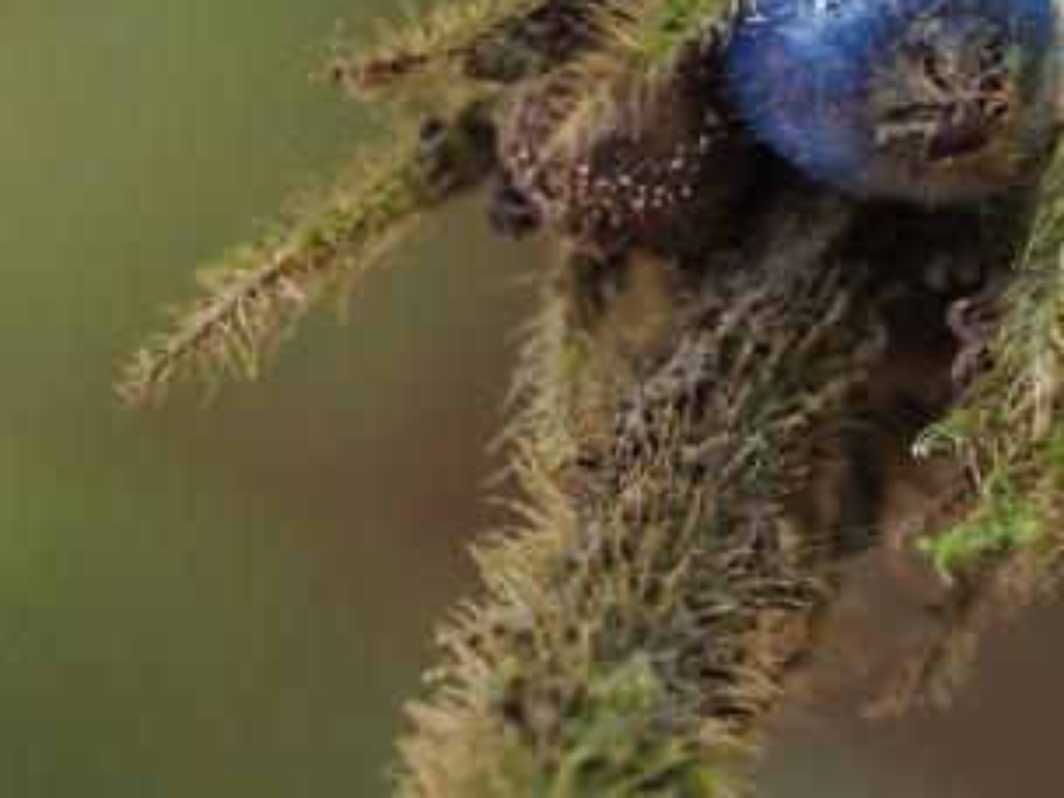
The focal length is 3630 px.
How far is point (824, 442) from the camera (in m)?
0.09
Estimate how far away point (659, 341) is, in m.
0.09
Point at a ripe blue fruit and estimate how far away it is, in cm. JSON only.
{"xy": [908, 29], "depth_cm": 8.2}
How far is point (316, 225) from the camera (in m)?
0.08
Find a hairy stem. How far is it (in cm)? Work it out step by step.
Position in the image: (309, 257)
Edge pixels: (124, 400), (484, 124)
Apparent span = sqrt((484 - 124)^2 + (400 - 124)^2) = 454 px
Physical span: about 1.1 cm
Distance from the camera = focal length * physical span / apparent span = 3630 * 1.1 / 454 = 8.8 cm
